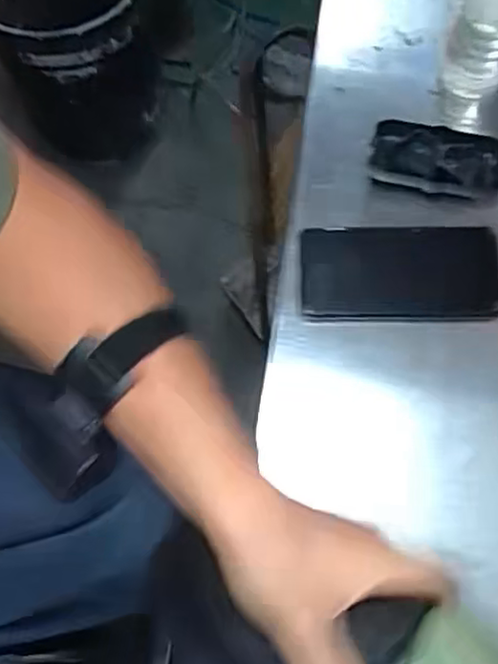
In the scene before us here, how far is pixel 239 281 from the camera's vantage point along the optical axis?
125.2 centimetres

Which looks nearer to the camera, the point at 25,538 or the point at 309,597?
the point at 309,597

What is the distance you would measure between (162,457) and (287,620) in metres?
0.100

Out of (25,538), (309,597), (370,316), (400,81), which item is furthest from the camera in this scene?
(400,81)

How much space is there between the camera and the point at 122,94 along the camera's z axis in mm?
1352

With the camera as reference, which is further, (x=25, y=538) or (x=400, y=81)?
(x=400, y=81)

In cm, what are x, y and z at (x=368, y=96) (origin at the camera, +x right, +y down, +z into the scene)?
(11.0, -21.2, 59.7)

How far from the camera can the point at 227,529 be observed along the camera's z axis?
1.015 feet

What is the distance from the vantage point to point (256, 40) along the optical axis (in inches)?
60.62

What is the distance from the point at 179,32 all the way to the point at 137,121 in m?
0.252

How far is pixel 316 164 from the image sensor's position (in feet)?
1.870

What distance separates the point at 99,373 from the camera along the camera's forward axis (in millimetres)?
333

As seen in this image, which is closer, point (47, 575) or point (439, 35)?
point (47, 575)

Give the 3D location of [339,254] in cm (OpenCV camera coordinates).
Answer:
(7.5, -6.2, 52.8)

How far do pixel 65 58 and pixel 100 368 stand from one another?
95.9cm

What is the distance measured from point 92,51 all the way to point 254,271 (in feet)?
1.470

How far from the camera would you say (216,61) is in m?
1.577

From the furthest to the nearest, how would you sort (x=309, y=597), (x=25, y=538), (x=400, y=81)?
(x=400, y=81) → (x=25, y=538) → (x=309, y=597)

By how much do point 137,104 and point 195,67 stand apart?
24.2 cm

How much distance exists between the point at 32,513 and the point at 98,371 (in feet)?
0.496

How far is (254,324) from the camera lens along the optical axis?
124.2 cm

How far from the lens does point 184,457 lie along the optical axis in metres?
0.319

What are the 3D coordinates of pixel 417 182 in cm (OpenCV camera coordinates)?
(14.0, -12.3, 53.5)
